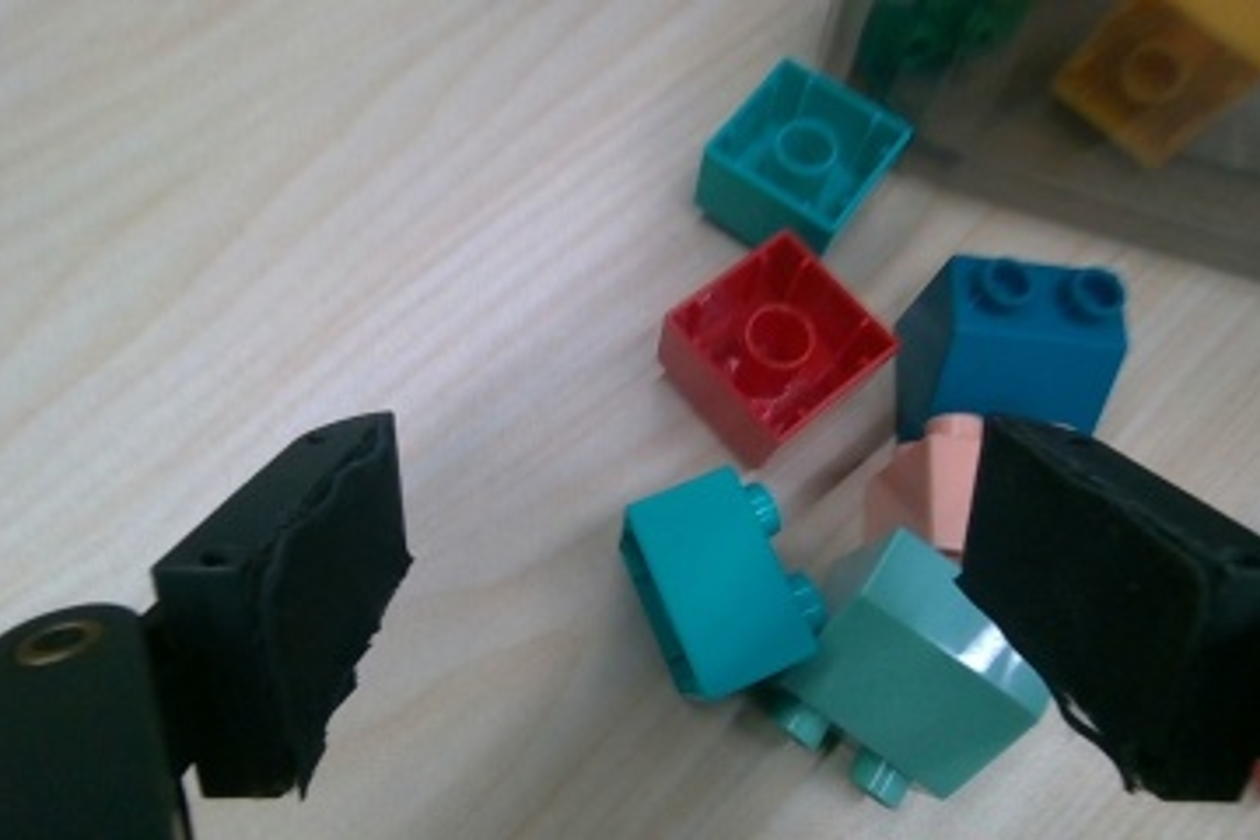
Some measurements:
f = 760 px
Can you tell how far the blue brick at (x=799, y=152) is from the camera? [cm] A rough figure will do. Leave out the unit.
16
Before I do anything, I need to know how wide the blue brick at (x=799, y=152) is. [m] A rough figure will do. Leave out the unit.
0.03
